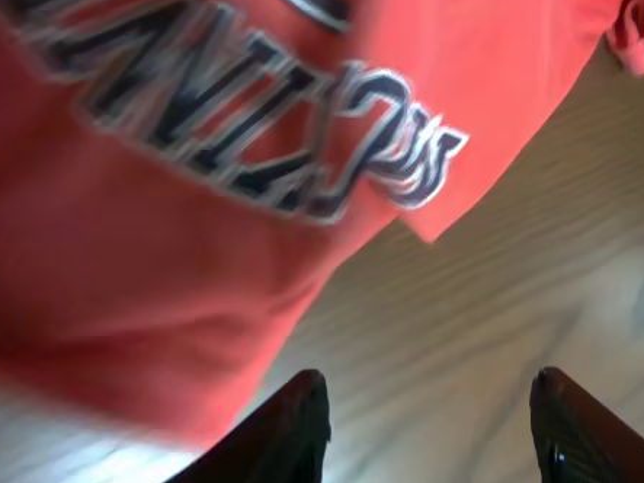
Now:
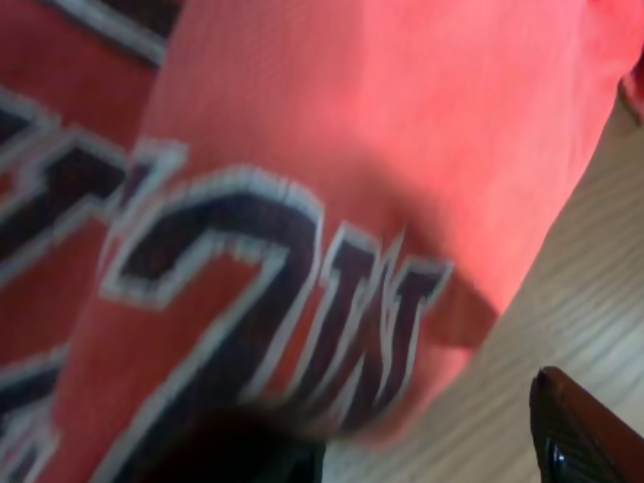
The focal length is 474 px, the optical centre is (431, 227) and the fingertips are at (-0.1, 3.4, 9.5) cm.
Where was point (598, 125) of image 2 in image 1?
[577, 67]
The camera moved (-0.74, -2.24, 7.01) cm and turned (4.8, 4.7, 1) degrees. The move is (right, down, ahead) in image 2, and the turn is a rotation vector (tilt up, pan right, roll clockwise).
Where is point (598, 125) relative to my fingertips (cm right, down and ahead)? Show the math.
Same point in image 1: (577, 67)
Lens distortion: small
Without the rotation = (577, 67) rotated by (-4.8, -4.7, -1) degrees = (530, 111)
Disparity in x = 530 - 598 = -68 px
Pixels from centre = 530 - 431 = 99 px
Depth = (focal length × move right - pixels from centre × move ahead) / disparity = (474 × (-0.74) - 99 × 7.01) / (-68) = (-350.76 - 693.99) / (-68) = -1044.75 / (-68) = 15.4 cm
Right of the camera = (x - centre x) × depth / focal length = (598 - 431) × 15.4 / 474 = 5.4 cm
Down from the camera = (y - centre y) × depth / focal length = (125 - 227) × 15.4 / 474 = -3.3 cm
From the fingertips = (right, down, depth) - fingertips = (5.4, -3.3, 15.4) - (-0.1, 3.4, 9.5) = (5.5, -6.7, 5.9) cm
Between the fingers? no
